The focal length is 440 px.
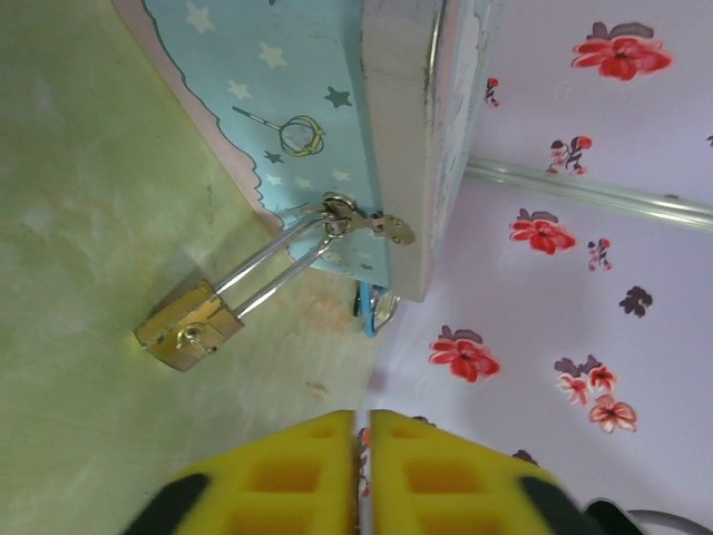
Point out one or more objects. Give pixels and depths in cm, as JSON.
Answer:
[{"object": "brass padlock", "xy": [188, 329], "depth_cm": 13.1}, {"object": "pale blue tin", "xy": [291, 78], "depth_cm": 9.9}]

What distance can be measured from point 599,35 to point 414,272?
1.856 ft

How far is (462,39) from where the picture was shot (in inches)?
4.29

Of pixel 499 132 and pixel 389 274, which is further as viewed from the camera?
pixel 499 132

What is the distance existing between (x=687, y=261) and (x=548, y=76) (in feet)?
1.382

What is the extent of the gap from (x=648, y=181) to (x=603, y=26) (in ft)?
1.089

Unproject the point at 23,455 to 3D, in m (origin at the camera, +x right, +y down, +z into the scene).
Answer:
(-0.081, 0.046, 0.106)

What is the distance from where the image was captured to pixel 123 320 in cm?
12.7

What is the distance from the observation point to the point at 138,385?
141 millimetres

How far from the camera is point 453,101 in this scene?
127mm

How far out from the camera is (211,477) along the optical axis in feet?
0.208

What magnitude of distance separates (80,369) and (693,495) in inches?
32.42

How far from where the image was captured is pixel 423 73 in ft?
0.268

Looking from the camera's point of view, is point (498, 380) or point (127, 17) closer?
point (127, 17)

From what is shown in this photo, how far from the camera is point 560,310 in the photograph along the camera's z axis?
0.756 m

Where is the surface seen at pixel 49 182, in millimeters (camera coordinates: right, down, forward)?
(-66, -18, 94)

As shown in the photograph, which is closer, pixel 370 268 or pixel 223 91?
pixel 223 91

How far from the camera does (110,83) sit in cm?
10.2
